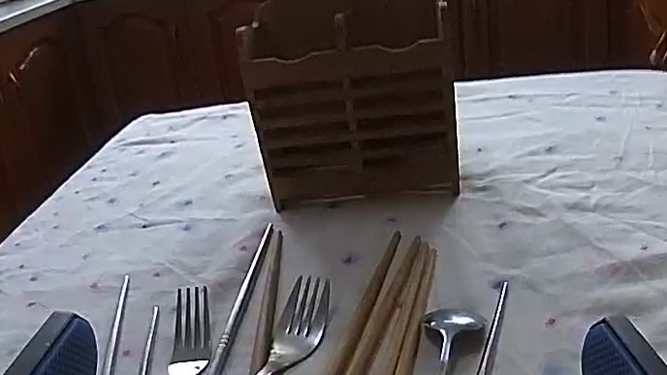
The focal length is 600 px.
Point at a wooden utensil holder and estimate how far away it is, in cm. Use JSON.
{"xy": [347, 56], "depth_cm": 36.9}
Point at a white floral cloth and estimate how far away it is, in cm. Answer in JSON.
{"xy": [611, 192], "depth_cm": 36.3}
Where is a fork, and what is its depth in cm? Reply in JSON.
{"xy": [299, 331], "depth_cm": 29.0}
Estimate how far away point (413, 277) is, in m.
0.320
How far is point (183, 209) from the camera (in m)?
0.430
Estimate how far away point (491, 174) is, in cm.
41.1
